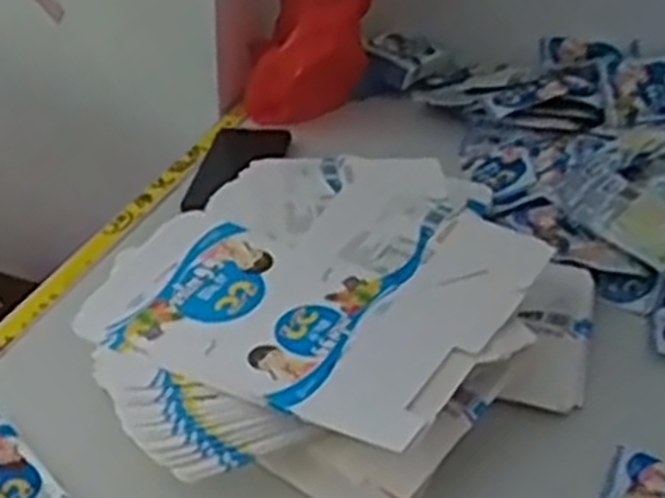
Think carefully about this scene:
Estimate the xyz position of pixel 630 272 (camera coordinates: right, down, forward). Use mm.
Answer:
(239, 19, 849)

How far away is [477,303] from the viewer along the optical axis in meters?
0.724

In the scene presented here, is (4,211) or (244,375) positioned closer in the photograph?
(244,375)

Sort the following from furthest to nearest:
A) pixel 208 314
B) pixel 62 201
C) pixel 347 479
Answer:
pixel 62 201, pixel 208 314, pixel 347 479

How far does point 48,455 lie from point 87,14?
579mm

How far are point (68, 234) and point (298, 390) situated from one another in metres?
0.743

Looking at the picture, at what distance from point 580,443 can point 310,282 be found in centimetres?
22.0

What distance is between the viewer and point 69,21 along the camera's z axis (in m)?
1.124

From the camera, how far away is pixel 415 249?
77.7 cm

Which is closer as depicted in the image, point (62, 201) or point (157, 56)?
point (157, 56)

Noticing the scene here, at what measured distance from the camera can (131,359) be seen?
68.9 centimetres

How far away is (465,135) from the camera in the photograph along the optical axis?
1074 millimetres

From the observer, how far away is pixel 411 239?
2.562 feet

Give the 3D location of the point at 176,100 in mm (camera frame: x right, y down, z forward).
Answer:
(-169, -161, 1115)

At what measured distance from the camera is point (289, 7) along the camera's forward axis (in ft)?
3.539

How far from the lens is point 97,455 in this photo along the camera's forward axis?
0.683 m

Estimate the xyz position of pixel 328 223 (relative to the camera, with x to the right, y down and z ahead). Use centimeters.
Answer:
(-0.3, -1.9, 80.2)

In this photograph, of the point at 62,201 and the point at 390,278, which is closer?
the point at 390,278

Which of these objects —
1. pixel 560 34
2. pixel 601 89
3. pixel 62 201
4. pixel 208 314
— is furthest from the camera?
pixel 62 201

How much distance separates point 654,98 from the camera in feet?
3.304

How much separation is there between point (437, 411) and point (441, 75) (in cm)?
58.8

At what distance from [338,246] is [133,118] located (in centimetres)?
45.8

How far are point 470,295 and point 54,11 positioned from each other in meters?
0.633
